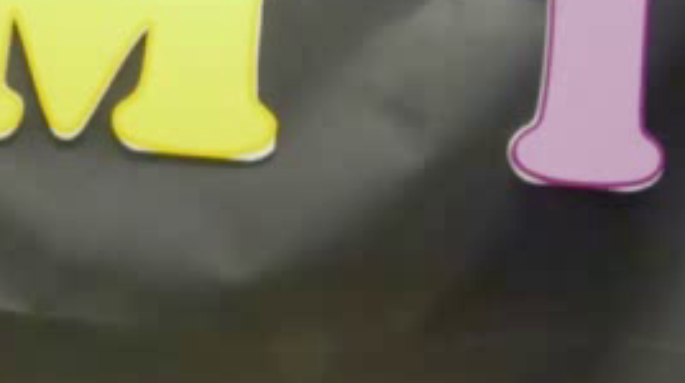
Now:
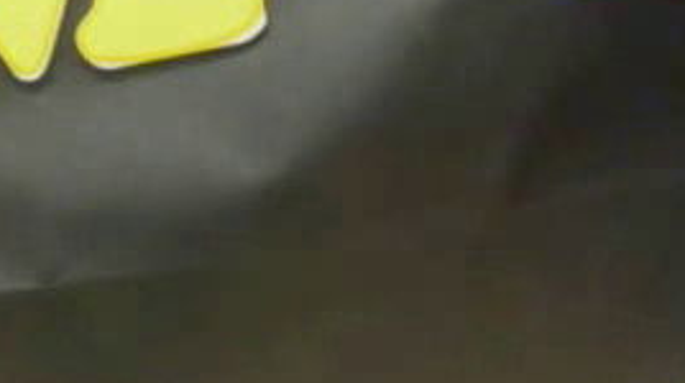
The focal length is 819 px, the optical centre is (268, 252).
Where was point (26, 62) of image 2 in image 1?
[64, 122]
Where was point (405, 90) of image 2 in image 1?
[366, 230]
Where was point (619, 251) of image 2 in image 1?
out of view
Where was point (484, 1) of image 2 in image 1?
[450, 179]
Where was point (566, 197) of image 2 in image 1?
[463, 337]
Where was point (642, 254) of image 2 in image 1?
out of view
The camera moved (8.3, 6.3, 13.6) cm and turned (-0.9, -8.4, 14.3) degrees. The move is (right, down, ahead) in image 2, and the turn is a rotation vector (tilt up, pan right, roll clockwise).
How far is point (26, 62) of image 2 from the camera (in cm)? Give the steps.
In image 1: (64, 122)
Lens distortion: too large to triangulate
Depth by eye: about 61.5 cm
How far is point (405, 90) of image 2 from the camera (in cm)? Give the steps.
In image 1: (366, 230)
Lens distortion: too large to triangulate
Depth by eye: about 55.8 cm
